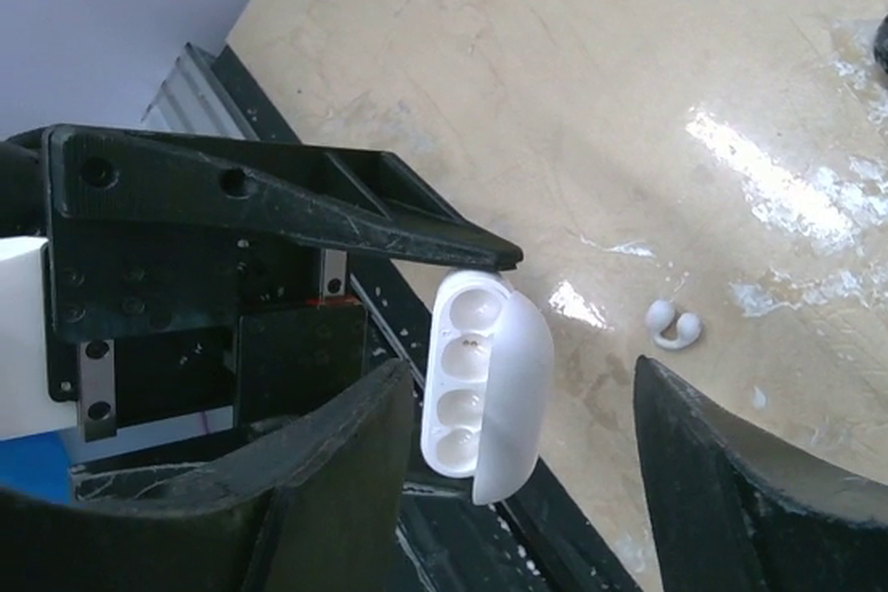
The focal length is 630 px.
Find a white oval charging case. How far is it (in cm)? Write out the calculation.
Position in the image: (490, 345)
Edges: (477, 503), (499, 276)
Span in pixels = √((499 − 477)² + (503 − 276)²) = 228 px
Physical span ≈ 6.6 cm
Distance from the camera = focal length × physical span / span in pixels = 630 × 6.6 / 228 = 18.2 cm
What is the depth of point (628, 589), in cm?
31.4
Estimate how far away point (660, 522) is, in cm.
11.7
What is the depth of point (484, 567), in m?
0.353
